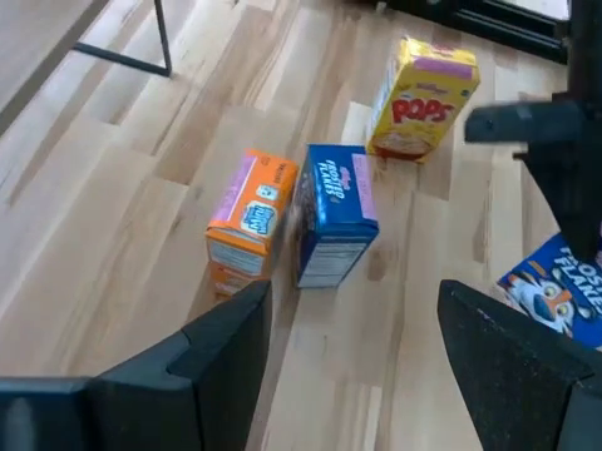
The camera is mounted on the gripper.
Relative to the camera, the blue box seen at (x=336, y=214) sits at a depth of 10.6 in.
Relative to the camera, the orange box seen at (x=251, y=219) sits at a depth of 10.1 in.
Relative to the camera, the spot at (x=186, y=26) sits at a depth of 19.9 in.
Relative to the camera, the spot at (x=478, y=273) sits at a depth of 16.0 in.
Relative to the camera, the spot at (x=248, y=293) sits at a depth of 3.8 in.
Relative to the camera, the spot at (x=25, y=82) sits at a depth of 10.0 in.
